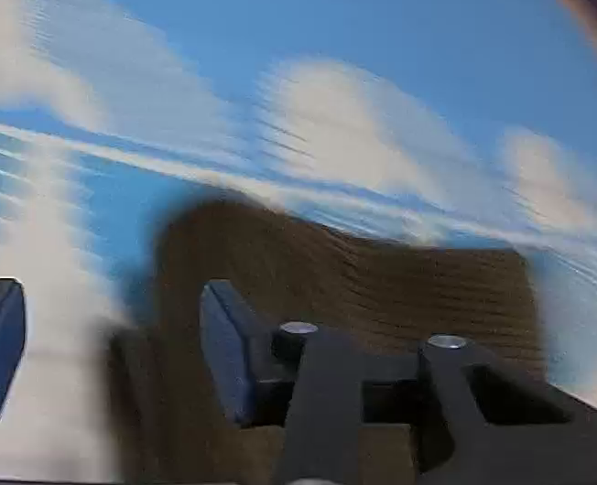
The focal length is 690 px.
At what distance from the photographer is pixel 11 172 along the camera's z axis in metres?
0.343

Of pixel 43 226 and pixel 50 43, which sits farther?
pixel 50 43

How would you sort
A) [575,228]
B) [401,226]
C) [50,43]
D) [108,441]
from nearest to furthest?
[108,441] → [50,43] → [401,226] → [575,228]

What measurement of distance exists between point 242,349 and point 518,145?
0.684m

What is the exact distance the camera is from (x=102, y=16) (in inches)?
17.95

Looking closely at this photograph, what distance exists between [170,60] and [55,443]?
29.2 centimetres

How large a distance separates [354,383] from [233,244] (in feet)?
0.724

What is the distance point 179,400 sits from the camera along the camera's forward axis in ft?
0.828

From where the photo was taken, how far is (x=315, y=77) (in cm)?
56.9

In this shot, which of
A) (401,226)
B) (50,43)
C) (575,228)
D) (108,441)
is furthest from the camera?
(575,228)

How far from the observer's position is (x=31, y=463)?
10.70 inches

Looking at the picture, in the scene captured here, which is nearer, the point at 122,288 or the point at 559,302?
the point at 122,288

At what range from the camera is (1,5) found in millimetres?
402

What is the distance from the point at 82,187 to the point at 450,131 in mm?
404

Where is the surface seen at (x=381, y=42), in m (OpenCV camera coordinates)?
(0.090, -0.199, 0.677)

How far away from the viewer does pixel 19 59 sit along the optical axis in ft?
1.274

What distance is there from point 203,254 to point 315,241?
2.66 inches

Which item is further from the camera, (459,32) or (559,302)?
(459,32)

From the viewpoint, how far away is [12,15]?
40.3 centimetres

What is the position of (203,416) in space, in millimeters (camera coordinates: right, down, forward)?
(-33, 65, 249)

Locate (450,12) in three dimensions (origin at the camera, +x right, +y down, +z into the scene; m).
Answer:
(0.210, -0.288, 0.845)

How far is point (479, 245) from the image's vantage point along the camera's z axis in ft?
1.884

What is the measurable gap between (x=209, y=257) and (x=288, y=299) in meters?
0.043
